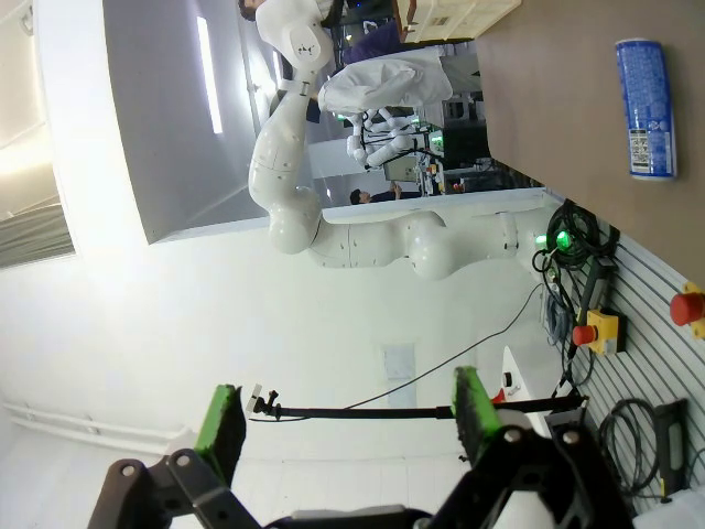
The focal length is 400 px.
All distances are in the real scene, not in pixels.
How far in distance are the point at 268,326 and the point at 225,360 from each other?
38.0cm

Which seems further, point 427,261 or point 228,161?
point 228,161

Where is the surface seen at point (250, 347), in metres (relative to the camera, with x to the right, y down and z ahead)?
(-0.585, 0.434, 2.190)

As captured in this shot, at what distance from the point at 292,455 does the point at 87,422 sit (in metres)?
1.704

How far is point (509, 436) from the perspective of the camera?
98mm

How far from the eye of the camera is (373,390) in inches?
90.31

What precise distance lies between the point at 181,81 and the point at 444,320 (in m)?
2.310

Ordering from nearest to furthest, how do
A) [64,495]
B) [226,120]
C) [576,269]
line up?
[576,269], [64,495], [226,120]

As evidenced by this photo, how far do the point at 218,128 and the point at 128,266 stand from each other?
140.6 cm

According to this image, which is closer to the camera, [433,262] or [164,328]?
[433,262]

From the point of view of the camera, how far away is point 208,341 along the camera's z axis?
218.5 centimetres

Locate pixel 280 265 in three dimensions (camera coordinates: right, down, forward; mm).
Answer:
(-370, -34, 2000)

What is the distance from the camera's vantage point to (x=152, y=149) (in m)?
2.053

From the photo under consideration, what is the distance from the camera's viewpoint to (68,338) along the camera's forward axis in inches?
89.25

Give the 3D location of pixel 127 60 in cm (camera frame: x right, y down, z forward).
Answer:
(-127.5, -119.6, 176.3)

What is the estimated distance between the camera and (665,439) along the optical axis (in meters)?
0.416

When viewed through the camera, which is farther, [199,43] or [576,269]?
[199,43]

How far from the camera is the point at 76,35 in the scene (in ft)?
4.959

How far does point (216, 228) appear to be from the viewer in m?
2.090

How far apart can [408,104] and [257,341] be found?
1501mm

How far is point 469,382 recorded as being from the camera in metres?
0.130

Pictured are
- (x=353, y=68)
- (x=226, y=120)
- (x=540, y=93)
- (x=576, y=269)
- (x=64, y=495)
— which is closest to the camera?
(x=540, y=93)

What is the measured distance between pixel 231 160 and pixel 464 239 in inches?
104.58
